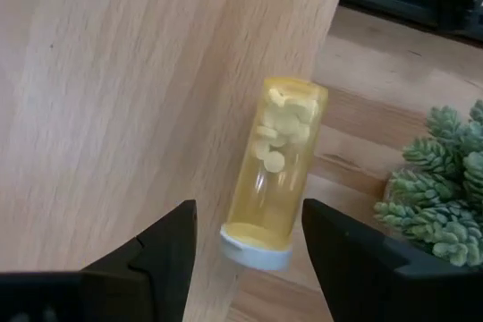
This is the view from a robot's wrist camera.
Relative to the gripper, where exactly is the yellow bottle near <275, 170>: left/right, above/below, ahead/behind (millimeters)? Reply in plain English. Estimate: 7 millimetres right, 17 millimetres up and 2 millimetres back.
